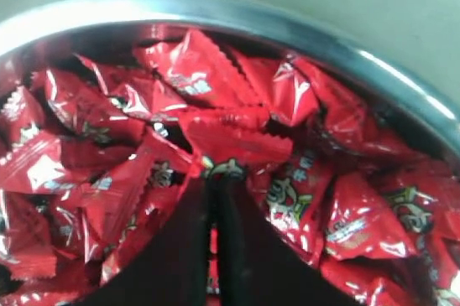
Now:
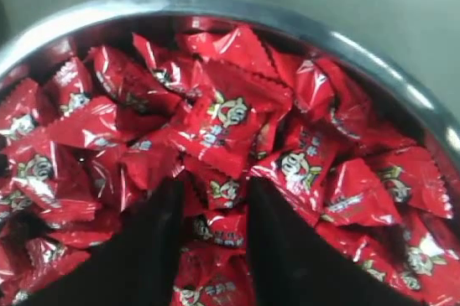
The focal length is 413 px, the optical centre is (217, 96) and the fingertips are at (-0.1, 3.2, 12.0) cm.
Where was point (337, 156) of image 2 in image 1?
[333, 180]
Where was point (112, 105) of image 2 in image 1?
[53, 140]
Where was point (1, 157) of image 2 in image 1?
out of view
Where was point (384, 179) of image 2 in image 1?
[396, 204]
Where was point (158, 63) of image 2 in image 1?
[110, 87]
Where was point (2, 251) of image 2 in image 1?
out of view
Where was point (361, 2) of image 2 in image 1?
out of view
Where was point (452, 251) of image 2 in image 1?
out of view
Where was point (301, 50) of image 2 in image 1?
[273, 52]
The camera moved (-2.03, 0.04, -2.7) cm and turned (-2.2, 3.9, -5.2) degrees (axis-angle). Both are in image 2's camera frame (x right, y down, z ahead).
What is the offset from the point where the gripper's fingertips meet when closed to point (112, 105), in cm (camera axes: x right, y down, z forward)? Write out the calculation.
Match in image 1: (53, 140)
Lens distortion: small
Without the rotation = (53, 140) rotated by (2.2, -3.9, 5.2) degrees = (17, 108)
Disparity in x = 17 - 112 = -95 px
Pixels from centre = 17 - 217 = -200 px
Depth = (focal length × move right - pixels from centre × move ahead) / disparity = (413 × (-2.03) - (-200) × (-2.7)) / (-95) = (-838.39 - 540) / (-95) = -1378.39 / (-95) = 14.5 cm
Right of the camera = (x - centre x) × depth / focal length = (112 - 217) × 14.5 / 413 = -3.7 cm
Down from the camera = (y - centre y) × depth / focal length = (105 - 96) × 14.5 / 413 = 0.3 cm
From the fingertips = (right, down, depth) - fingertips = (-3.7, 0.3, 14.5) - (-0.1, 3.2, 12.0) = (-3.6, -2.9, 2.5) cm
Would the fingertips close on that exact spot? no
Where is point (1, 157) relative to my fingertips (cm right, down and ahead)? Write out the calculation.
Match in image 1: out of view, so can't triangulate
Depth ≈ 19.2 cm
Right of the camera = (x - centre x) × depth / focal length = (1 - 217) × 19.2 / 413 = -10.0 cm
Down from the camera = (y - centre y) × depth / focal length = (157 - 96) × 19.2 / 413 = 2.8 cm
From the fingertips = (right, down, depth) - fingertips = (-10.0, 2.8, 19.2) - (-0.1, 3.2, 12.0) = (-9.9, -0.4, 7.2) cm
Would the fingertips close on that exact spot? no
